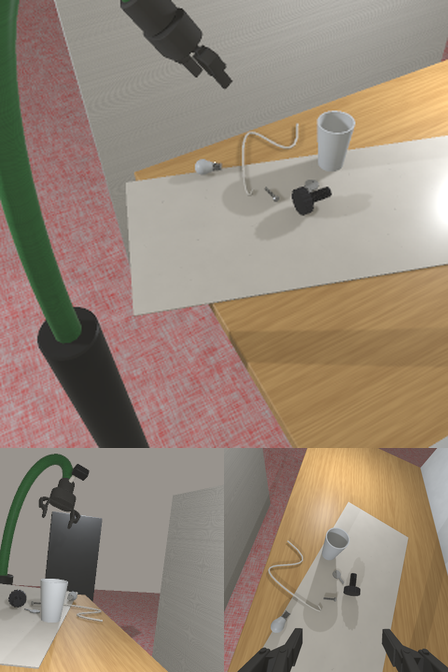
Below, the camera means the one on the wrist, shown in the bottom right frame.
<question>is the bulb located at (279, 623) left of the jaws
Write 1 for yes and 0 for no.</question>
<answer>1</answer>
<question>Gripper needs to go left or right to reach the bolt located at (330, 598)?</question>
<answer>left</answer>
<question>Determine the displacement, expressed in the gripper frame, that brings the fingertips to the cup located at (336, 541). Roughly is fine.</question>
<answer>left 0 cm, up 11 cm, forward 30 cm</answer>
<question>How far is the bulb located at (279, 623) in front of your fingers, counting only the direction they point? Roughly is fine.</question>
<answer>17 cm</answer>
